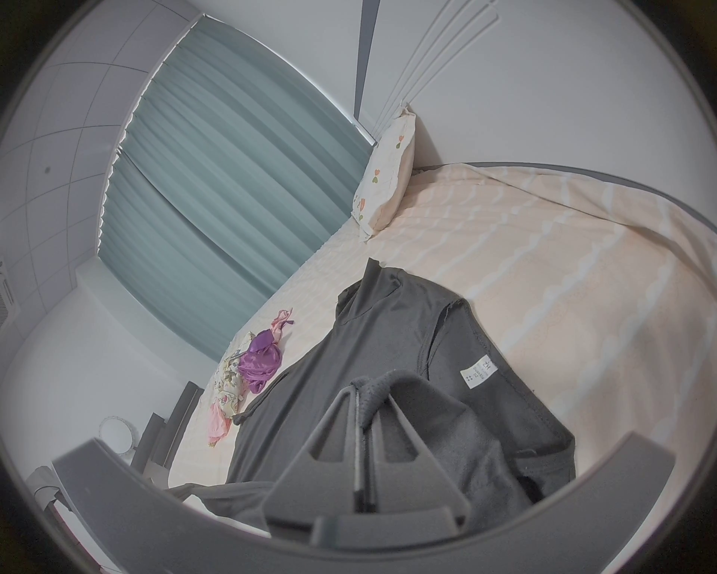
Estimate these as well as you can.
**In this picture, how far from the camera is the spot at (x=274, y=404)?
A) 35.6 centimeters B) 14.1 centimeters C) 8.8 centimeters D) 22.4 centimeters**
A)

**Tell me how far into the scene the spot at (x=311, y=347) sits, measured from the camera.
A) 28.9 centimeters B) 90.8 centimeters C) 42.4 centimeters D) 62.0 centimeters**
C)

**how far the spot at (x=440, y=181) from the spot at (x=311, y=347)
A) 58.0 centimeters B) 39.0 centimeters**
A)

**How far is the spot at (x=274, y=404) from the spot at (x=229, y=280)?
A) 171.2 centimeters B) 382.3 centimeters C) 571.3 centimeters D) 255.8 centimeters**
A)

